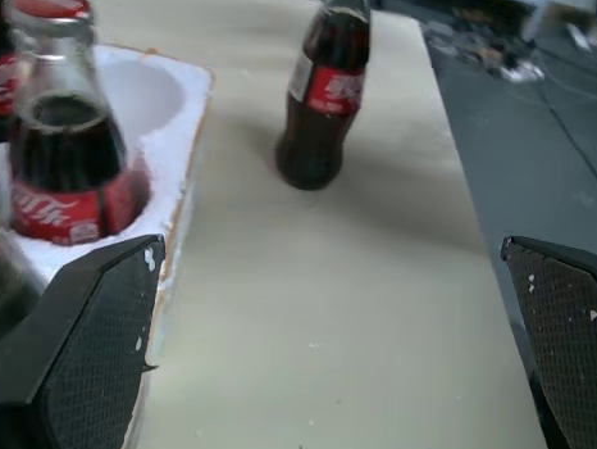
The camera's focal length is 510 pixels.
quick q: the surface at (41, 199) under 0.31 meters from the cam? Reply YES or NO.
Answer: YES
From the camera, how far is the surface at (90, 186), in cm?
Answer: 20.7
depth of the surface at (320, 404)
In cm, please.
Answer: 27.8
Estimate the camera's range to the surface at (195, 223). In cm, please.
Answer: 34.6
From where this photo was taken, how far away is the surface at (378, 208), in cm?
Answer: 40.0
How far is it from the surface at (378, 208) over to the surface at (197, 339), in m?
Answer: 0.183
